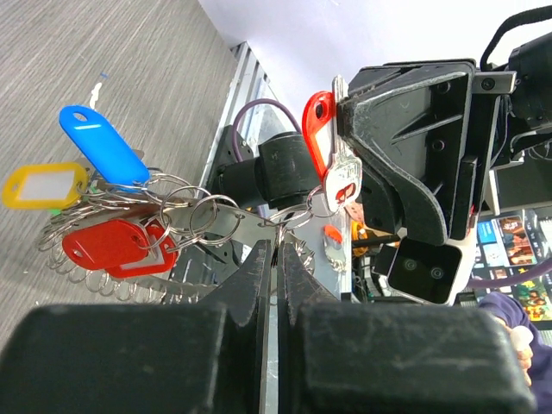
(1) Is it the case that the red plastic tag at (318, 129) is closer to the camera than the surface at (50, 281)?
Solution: yes
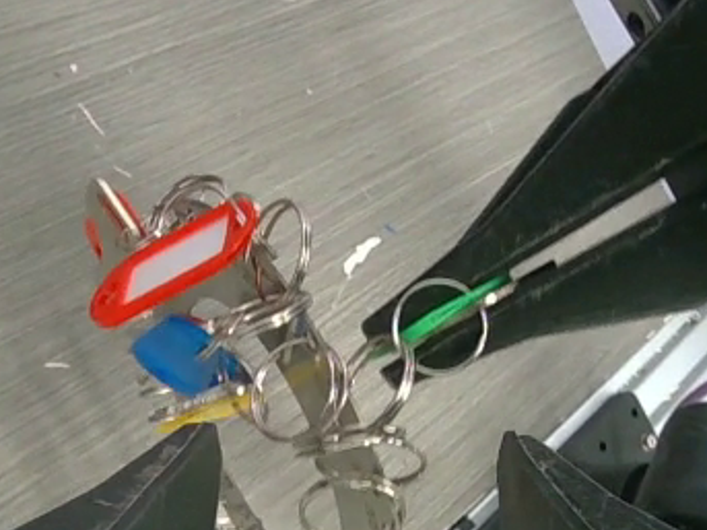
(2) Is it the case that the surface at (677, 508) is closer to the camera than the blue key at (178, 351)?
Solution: no
